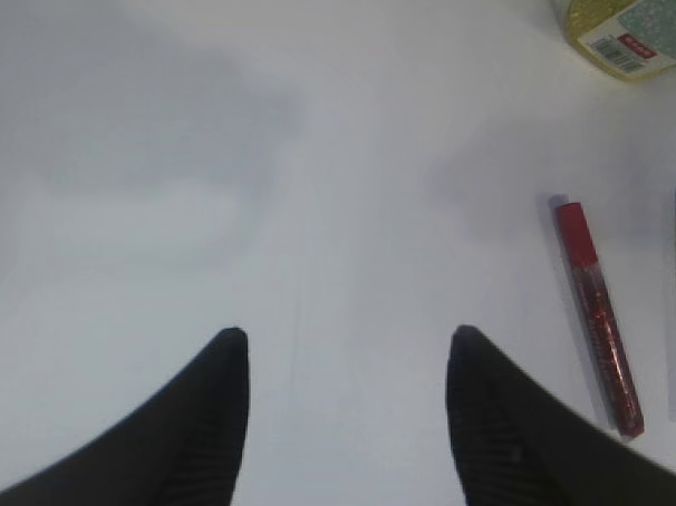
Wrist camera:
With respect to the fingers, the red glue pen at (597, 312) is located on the right.
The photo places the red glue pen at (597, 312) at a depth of 285 mm.
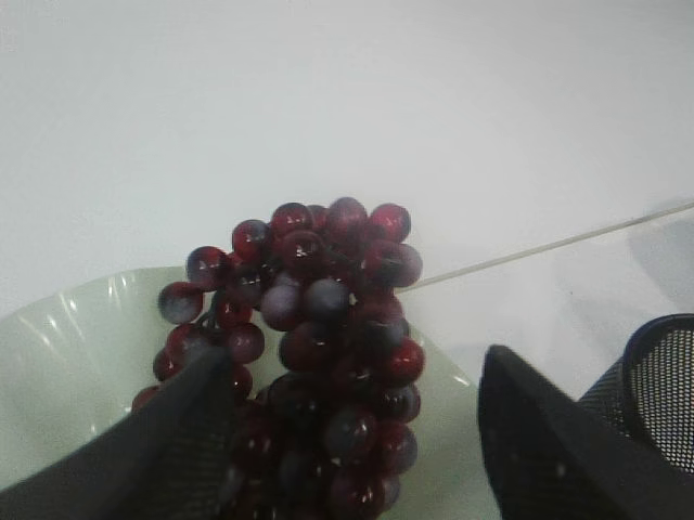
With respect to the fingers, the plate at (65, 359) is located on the left.
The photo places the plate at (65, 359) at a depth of 216 mm.
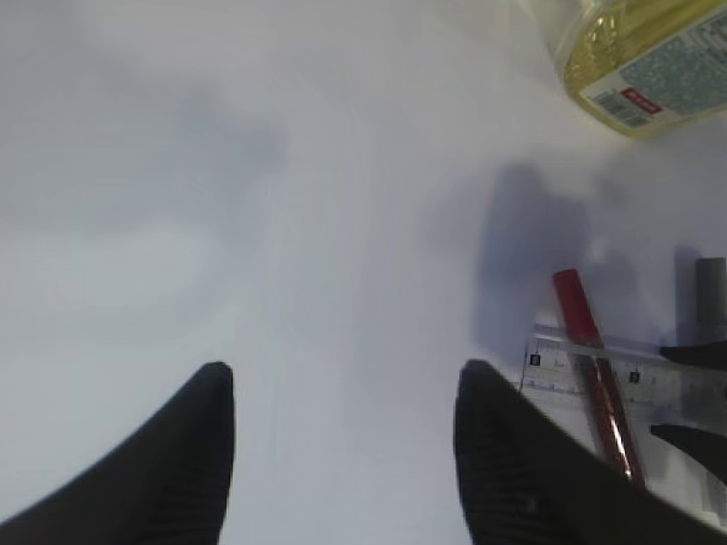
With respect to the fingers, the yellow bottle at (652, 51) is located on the right.
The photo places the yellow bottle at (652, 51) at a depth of 244 mm.
